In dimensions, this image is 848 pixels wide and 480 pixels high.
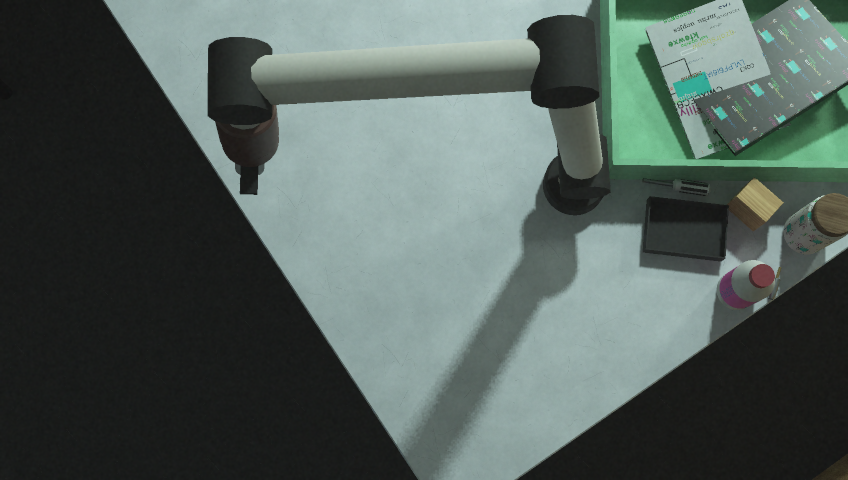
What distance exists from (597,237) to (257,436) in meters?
0.889

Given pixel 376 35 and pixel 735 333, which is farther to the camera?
pixel 735 333

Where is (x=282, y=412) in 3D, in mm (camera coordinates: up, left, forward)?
(-335, 275, 2128)

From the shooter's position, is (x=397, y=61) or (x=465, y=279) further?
(x=465, y=279)

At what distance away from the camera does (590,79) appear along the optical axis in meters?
1.057

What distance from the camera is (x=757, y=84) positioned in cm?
155.0

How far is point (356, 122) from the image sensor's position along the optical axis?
5.201 ft

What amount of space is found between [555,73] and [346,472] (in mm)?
1245

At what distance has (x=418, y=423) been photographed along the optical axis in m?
1.497

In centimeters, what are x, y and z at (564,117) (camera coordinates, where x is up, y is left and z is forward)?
(13.2, -15.2, 118.0)

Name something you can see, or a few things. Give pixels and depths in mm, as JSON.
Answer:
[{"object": "screwdriver", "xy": [684, 186], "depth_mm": 1550}, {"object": "bottle", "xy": [746, 285], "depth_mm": 1435}]

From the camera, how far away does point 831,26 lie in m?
1.556

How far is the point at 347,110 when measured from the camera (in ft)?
5.213

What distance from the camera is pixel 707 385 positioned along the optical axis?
214.3 cm

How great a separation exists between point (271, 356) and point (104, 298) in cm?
35.4

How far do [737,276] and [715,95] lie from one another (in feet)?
0.908

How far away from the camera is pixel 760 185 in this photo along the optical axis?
150.7 cm

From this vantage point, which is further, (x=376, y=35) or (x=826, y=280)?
(x=826, y=280)
